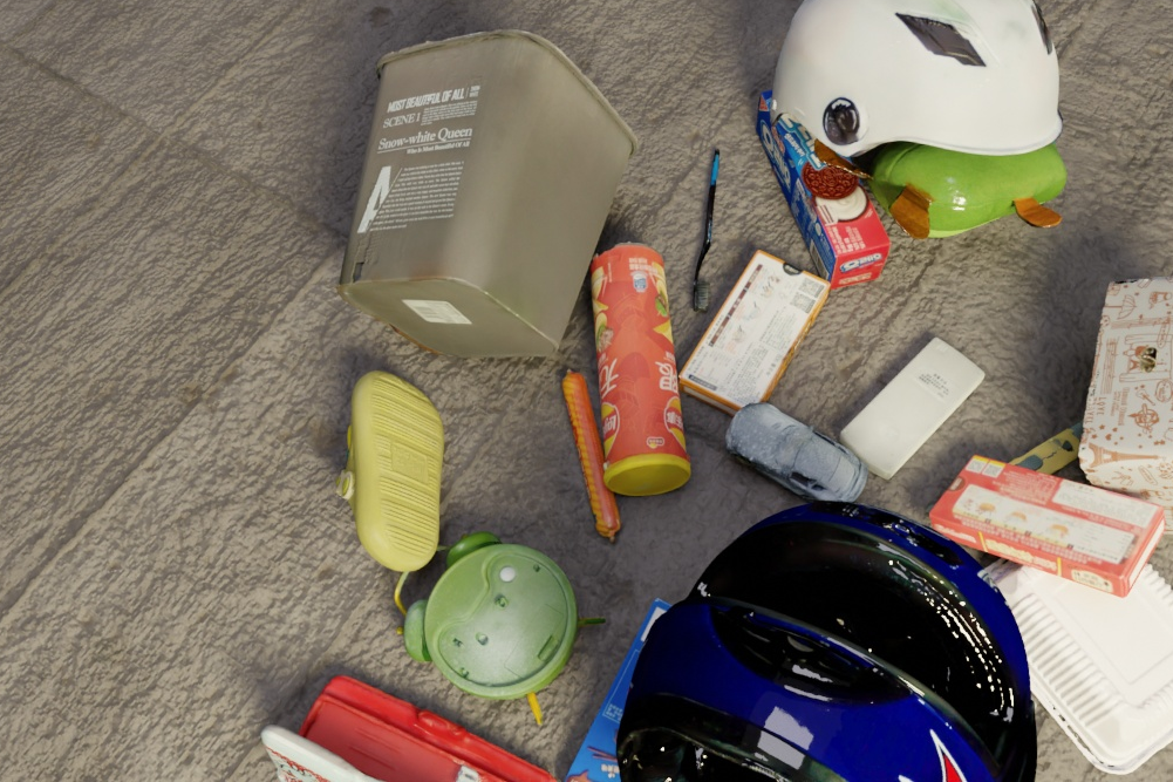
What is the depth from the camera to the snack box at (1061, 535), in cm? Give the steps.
Edge pixels: (947, 489), (1151, 556)
Real size across the view ≈ 16.3 cm
Apparent size = √((1151 − 947)² + (556 − 489)²) = 215 px
Focal length ≈ 1080 px
Distance from the camera = focal length × real size ÷ apparent size = 1080 × 16.3 ÷ 215 = 81.9 cm
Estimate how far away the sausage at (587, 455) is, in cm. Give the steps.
Edge pixels: (570, 370), (612, 540)
Real size across the view ≈ 14.9 cm
Apparent size = √((612 − 570)² + (540 − 370)²) = 175 px
Distance from the camera = focal length × real size ÷ apparent size = 1080 × 14.9 ÷ 175 = 92.0 cm
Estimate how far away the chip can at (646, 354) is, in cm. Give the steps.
Edge pixels: (629, 242), (646, 496)
Real size across the view ≈ 21.8 cm
Apparent size = √((646 − 629)² + (496 − 242)²) = 255 px
Distance from the camera = focal length × real size ÷ apparent size = 1080 × 21.8 ÷ 255 = 92.3 cm
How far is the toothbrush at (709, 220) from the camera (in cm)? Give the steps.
Edge pixels: (713, 151), (699, 312)
Real size across the view ≈ 15.4 cm
Apparent size = √((713 − 699)² + (312 − 151)²) = 162 px
Distance from the camera = focal length × real size ÷ apparent size = 1080 × 15.4 ÷ 162 = 102.7 cm
